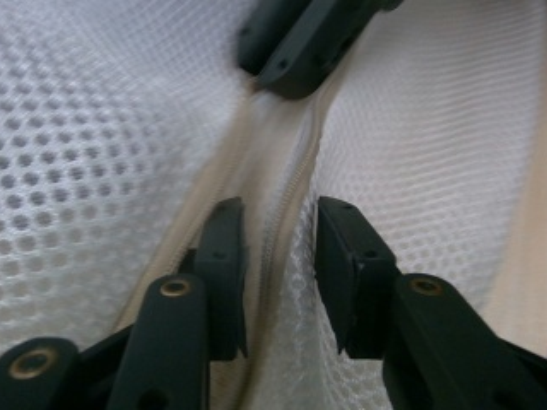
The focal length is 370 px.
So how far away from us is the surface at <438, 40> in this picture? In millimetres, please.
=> The depth is 165 mm.
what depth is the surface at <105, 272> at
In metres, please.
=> Depth: 0.089 m.
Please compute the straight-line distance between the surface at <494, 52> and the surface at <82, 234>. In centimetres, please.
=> They're about 18.1 cm apart.
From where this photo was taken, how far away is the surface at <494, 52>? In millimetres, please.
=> The surface at <494, 52> sits about 170 mm away.
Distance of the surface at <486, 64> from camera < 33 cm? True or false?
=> true
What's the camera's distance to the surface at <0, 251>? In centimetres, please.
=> Close to 8.1 cm.
